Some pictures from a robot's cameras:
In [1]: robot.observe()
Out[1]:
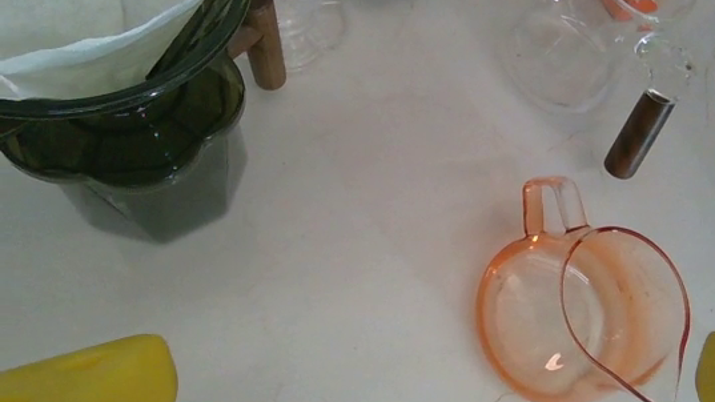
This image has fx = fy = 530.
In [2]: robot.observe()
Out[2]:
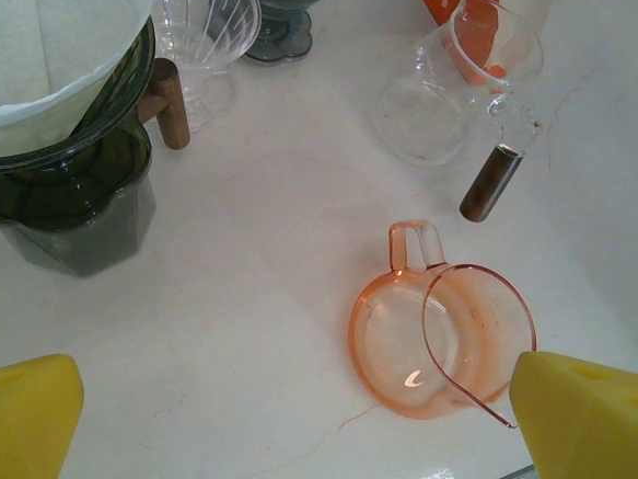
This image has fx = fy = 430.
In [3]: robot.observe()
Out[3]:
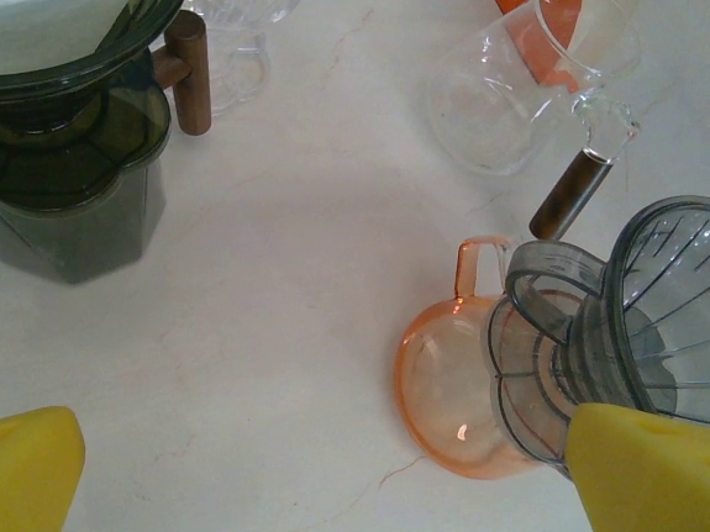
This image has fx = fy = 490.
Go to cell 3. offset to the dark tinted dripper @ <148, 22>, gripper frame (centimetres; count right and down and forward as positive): [-4.5, -7.1, 6.8]
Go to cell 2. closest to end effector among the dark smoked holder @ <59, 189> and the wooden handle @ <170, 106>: dark smoked holder
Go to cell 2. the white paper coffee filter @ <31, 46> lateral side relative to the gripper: left
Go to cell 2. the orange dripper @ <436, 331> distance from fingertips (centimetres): 26.7
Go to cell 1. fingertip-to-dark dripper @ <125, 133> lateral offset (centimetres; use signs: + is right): -12.1
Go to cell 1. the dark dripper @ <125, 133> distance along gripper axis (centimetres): 11.9
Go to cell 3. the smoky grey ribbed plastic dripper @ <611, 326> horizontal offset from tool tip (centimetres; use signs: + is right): 8.7
